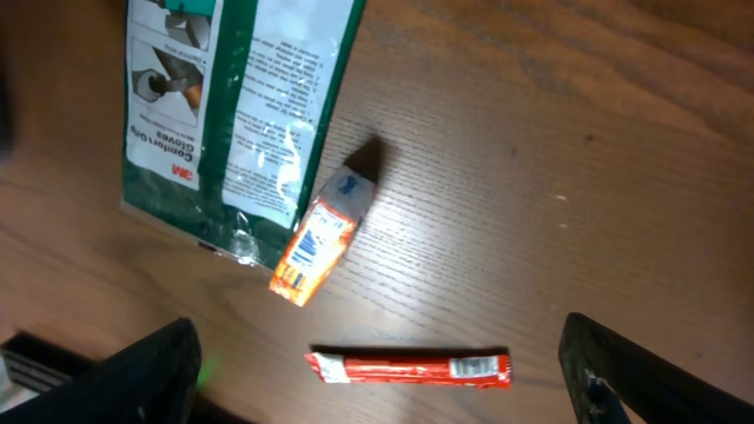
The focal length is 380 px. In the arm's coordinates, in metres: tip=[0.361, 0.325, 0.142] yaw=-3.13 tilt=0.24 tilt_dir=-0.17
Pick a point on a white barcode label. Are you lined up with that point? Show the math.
White barcode label: at (467, 366)
Where the gripper would land: (434, 177)
Gap right in the image: about 0.032 m
Gap up in the image: about -0.136 m
Image right, in the arm's axes = (cos(yaw), sin(yaw)) = (cos(-3.13), sin(-3.13)) = (-1.000, -0.012)
Image up, in the arm's axes = (-sin(yaw), cos(yaw)) = (0.012, -1.000)
Move = gap right * image right + gap up * image up = 0.032 * (-1.000, -0.012) + (-0.136) * (0.012, -1.000) = (-0.034, 0.136) m
New position = tip + move = (0.361, 0.325) + (-0.034, 0.136) = (0.327, 0.461) m
Length of the move = sqrt((-0.034)^2 + 0.136^2) = 0.140 m
Lined up (within 0.02 m)? 0.140 >= 0.02, so no
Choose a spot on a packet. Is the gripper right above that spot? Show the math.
Packet: at (237, 64)
Where the gripper would land: (434, 177)
Gap right in the image: about -0.114 m
Gap up in the image: about 0.064 m
Image right, in the arm's axes = (cos(yaw), sin(yaw)) = (cos(-3.13), sin(-3.13)) = (-1.000, -0.012)
Image up, in the arm's axes = (-sin(yaw), cos(yaw)) = (0.012, -1.000)
Move = gap right * image right + gap up * image up = -0.114 * (-1.000, -0.012) + 0.064 * (0.012, -1.000) = (0.115, -0.063) m
New position = tip + move = (0.361, 0.325) + (0.115, -0.063) = (0.476, 0.262) m
Length of the move = sqrt(0.115^2 + (-0.063)^2) = 0.131 m
Lined up (within 0.02 m)? 0.131 >= 0.02, so no
